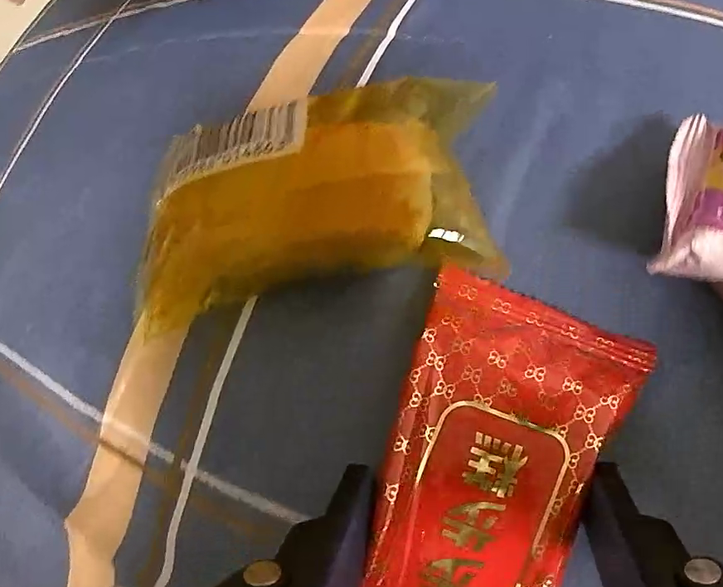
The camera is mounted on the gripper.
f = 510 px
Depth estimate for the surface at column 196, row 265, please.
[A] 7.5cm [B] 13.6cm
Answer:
B
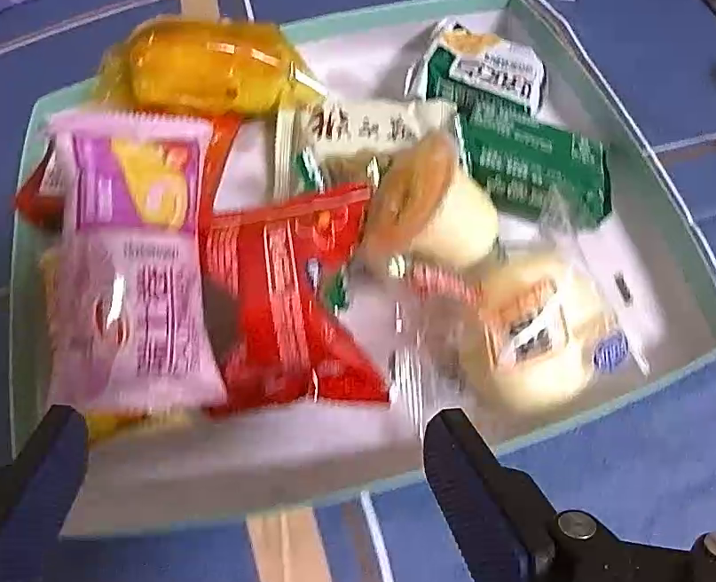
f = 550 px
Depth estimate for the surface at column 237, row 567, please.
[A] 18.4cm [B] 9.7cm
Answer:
A
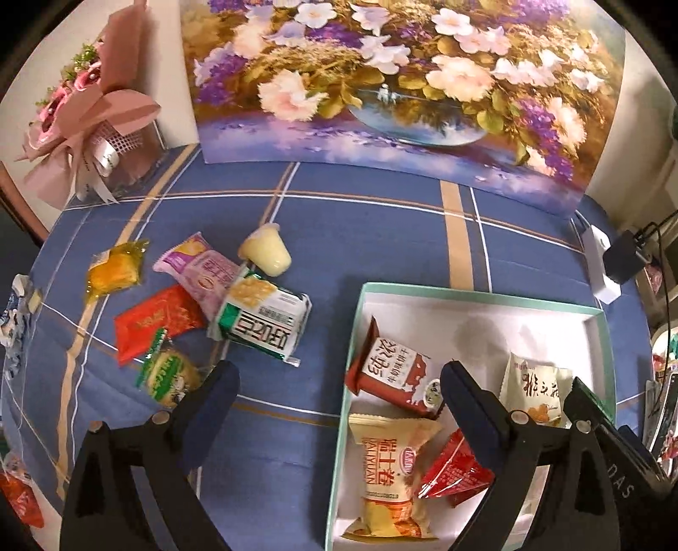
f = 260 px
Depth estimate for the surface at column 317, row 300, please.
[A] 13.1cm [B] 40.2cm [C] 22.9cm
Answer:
C
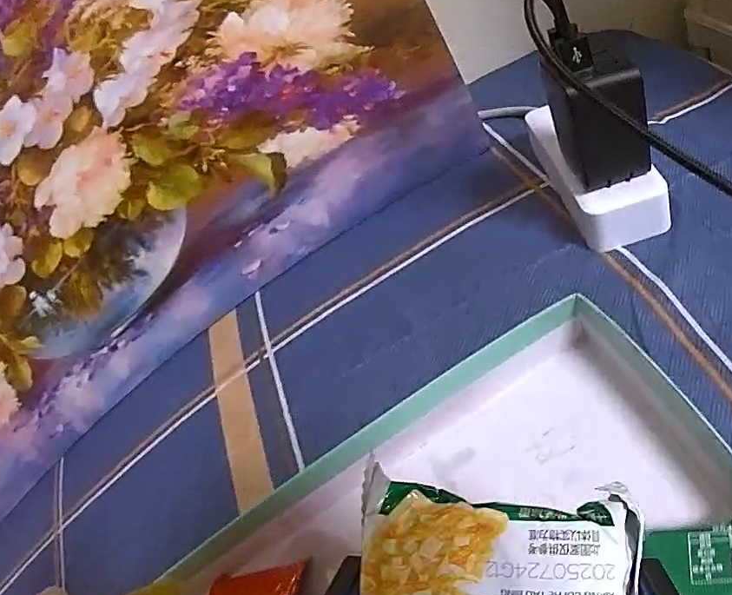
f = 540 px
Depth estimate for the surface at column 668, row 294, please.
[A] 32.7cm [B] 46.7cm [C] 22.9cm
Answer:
C
